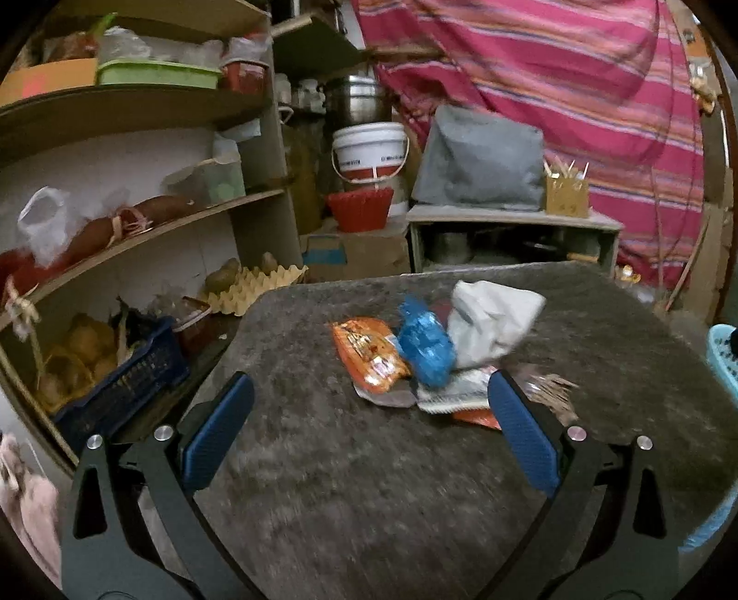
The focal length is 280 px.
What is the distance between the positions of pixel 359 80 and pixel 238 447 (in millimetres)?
1170

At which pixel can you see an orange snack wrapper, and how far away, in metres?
(369, 356), 0.278 metres

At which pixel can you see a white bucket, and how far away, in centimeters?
(369, 153), 97.4 centimeters

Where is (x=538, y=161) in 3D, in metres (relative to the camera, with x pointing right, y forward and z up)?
(0.564, 0.752, 0.443)

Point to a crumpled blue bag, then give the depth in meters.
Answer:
[427, 349], 0.224 meters

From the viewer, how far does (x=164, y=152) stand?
58.3 cm

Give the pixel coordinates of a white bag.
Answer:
(489, 319)

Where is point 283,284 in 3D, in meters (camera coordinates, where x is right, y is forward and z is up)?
(-0.248, 0.801, 0.028)

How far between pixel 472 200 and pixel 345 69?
0.887 metres

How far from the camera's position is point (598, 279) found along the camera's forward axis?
0.439 meters

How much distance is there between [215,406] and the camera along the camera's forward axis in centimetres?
8.1

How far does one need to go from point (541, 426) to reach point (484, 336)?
16.9 centimetres

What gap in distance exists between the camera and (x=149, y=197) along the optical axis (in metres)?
0.567

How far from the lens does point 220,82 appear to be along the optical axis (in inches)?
20.63

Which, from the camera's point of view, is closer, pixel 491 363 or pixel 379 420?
pixel 491 363

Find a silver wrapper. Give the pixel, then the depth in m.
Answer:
(457, 397), 0.226 m

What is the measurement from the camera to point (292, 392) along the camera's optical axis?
0.313 metres

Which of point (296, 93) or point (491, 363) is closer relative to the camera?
point (491, 363)

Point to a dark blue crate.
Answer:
[120, 388]

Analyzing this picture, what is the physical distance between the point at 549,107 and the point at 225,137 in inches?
50.59

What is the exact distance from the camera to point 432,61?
914 millimetres

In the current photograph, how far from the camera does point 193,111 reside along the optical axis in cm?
53.2
